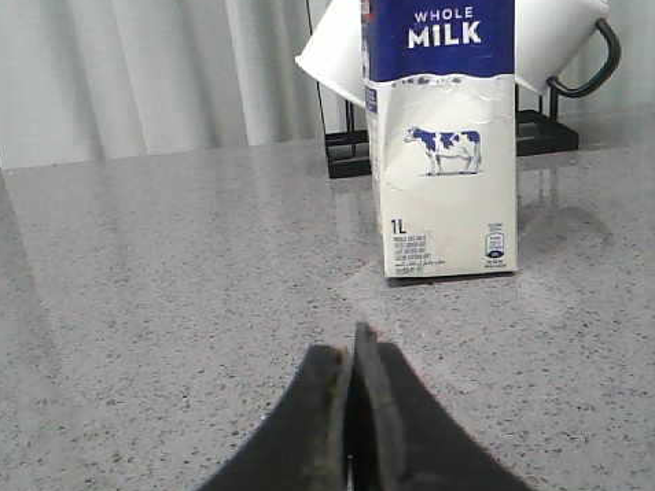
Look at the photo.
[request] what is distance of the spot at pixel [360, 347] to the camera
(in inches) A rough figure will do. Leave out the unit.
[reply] 5
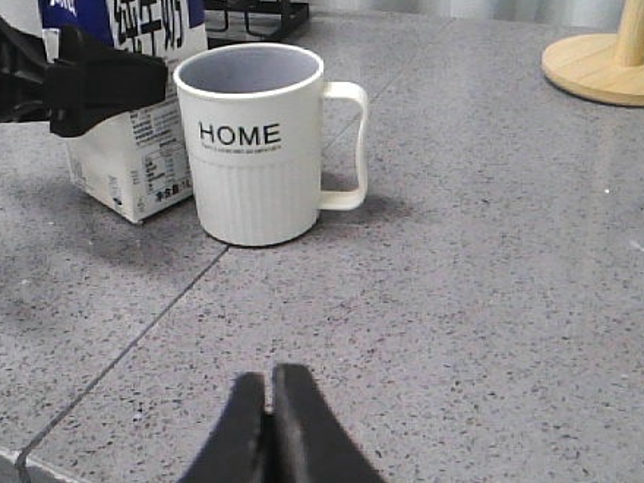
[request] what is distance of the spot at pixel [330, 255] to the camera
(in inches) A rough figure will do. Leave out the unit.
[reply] 16
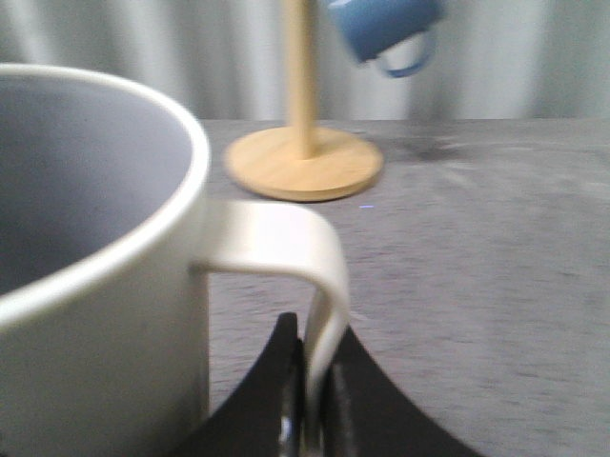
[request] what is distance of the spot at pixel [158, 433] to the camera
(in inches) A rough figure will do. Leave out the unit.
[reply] 3
